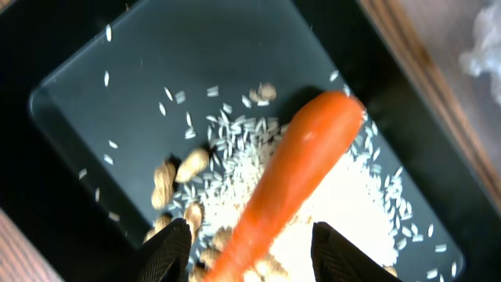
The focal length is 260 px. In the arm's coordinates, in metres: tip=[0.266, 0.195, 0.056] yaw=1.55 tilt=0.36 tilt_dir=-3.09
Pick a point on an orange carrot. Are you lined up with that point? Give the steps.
Orange carrot: at (326, 124)
Where the gripper would land: (252, 190)
Error right in the picture ~ 0.034 m
Error up in the picture ~ 0.040 m
Picture right, in the arm's axes = (cos(yaw), sin(yaw)) = (cos(1.55), sin(1.55)) = (0.021, 1.000)
Picture up, in the arm's axes = (-sin(yaw), cos(yaw)) = (-1.000, 0.021)
Move = error right * picture right + error up * picture up = 0.034 * (0.021, 1.000) + 0.040 * (-1.000, 0.021) = (-0.039, 0.035) m
New position = tip + move = (0.266, 0.195) + (-0.039, 0.035) = (0.227, 0.230) m
Distance to move = sqrt((-0.039)**2 + 0.035**2) = 0.052 m
Lined up (within 0.02 m)? 0.052 >= 0.02, so no
